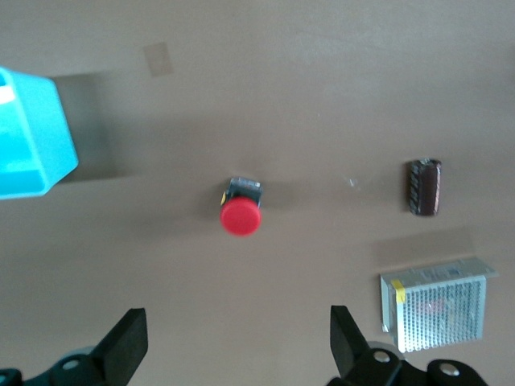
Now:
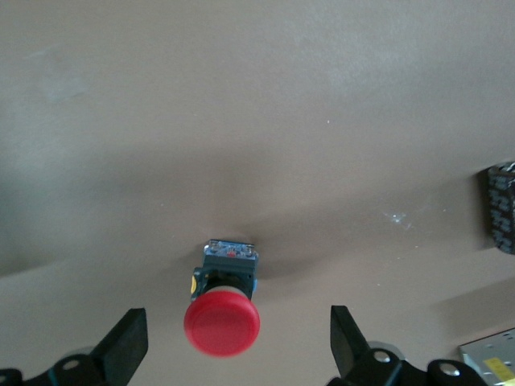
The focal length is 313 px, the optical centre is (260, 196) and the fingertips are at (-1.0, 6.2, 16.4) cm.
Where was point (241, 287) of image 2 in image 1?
[252, 202]
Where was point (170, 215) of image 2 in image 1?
[212, 157]
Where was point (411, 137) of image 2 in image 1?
[368, 133]
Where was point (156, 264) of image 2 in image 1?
[197, 186]
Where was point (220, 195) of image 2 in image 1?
[245, 149]
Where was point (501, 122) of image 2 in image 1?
[424, 133]
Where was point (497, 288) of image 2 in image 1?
[408, 239]
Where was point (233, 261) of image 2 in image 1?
[248, 189]
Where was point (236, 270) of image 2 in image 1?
[249, 194]
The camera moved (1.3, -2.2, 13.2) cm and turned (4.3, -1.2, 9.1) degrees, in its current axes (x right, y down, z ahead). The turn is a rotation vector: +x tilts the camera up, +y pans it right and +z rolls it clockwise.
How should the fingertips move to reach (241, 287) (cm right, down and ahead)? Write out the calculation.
Same point in image 1: (252, 202)
Lens distortion: small
Without the rotation = (252, 202) rotated by (-4.3, 1.2, -9.1) degrees = (261, 226)
Parallax in y = 226 − 287 = -61 px
Pixels from centre = 226 − 196 = 30 px
Depth = (focal length × move down − pixels from centre × move ahead) / parallax = (313 × (-2.2) − 30 × 13.2) / (-61) = (-688.6 − 396) / (-61) = -1084.6 / (-61) = 17.8 cm
Right of the camera = (x − centre x) × depth / focal length = (241 − 260) × 17.8 / 313 = -1.1 cm
Down from the camera = (y − centre y) × depth / focal length = (287 − 196) × 17.8 / 313 = 5.2 cm
Offset = (right, down, depth) − fingertips = (-1.1, 5.2, 17.8) − (-1.0, 6.2, 16.4) = (-0.1, -1.0, 1.4) cm
Is that point where the fingertips would close? maybe
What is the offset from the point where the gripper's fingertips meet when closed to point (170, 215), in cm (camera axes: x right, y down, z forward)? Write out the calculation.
Same point in image 1: (212, 157)
Lens distortion: small
Without the rotation = (212, 157) rotated by (-4.3, 1.2, -9.1) degrees = (215, 188)
Parallax in x = 215 − 170 = 45 px
Pixels from centre = 215 − 260 = -45 px
Depth = (focal length × move right − pixels from centre × move ahead) / parallax = (313 × 1.3 − (-45) × 13.2) / 45 = (406.9 − (-594)) / 45 = 1000.9 / 45 = 22.2 cm
Right of the camera = (x − centre x) × depth / focal length = (170 − 260) × 22.2 / 313 = -6.4 cm
Down from the camera = (y − centre y) × depth / focal length = (215 − 196) × 22.2 / 313 = 1.3 cm
Offset = (right, down, depth) − fingertips = (-6.4, 1.3, 22.2) − (-1.0, 6.2, 16.4) = (-5.4, -4.9, 5.8) cm
Is that point where the fingertips would close? no
